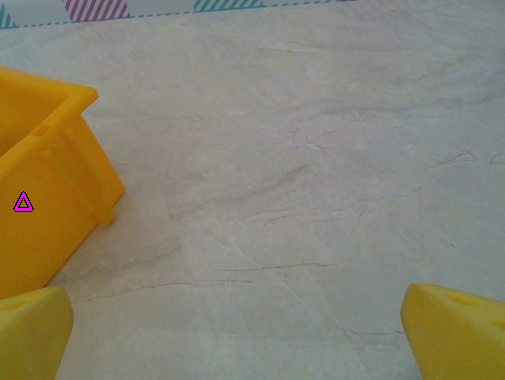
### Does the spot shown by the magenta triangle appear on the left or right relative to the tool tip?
Left.

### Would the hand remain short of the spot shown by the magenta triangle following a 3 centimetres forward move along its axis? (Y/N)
Y.

